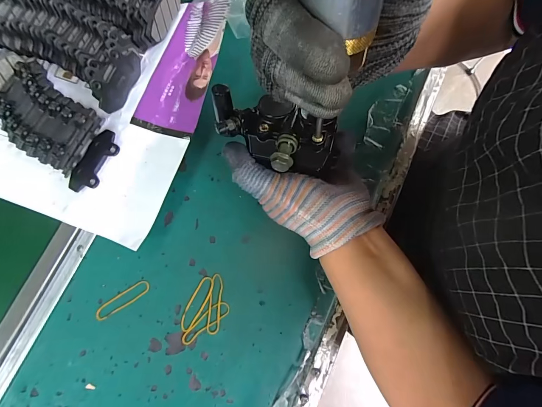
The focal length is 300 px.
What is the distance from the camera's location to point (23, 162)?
348 millimetres

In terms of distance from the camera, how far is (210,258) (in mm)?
325

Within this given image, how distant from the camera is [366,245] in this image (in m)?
0.237

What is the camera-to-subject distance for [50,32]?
1.100 feet

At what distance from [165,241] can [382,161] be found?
0.259m

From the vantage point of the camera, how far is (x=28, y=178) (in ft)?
1.126

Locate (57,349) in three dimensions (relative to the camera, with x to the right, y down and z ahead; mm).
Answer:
(-216, 147, 306)

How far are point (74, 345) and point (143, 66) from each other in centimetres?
31.8

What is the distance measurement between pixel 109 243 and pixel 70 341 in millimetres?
103

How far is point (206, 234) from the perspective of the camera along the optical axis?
330mm

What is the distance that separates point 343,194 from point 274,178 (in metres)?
0.053

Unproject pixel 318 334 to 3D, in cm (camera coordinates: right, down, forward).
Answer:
(4.9, 13.3, 30.8)

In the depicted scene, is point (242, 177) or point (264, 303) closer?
point (242, 177)

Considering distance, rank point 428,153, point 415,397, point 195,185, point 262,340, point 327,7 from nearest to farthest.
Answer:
point 327,7
point 415,397
point 262,340
point 195,185
point 428,153

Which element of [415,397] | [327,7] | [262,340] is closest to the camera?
[327,7]

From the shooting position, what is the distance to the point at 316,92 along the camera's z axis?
0.147 meters

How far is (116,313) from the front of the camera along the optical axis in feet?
1.029

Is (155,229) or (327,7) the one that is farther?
(155,229)

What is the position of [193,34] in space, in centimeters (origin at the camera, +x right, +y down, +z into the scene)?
(-9.2, -20.1, 36.2)

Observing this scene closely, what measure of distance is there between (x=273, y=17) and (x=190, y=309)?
27.9 cm

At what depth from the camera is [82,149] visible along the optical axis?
323 millimetres

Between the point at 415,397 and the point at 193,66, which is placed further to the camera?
the point at 193,66

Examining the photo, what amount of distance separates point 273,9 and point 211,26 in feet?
0.853
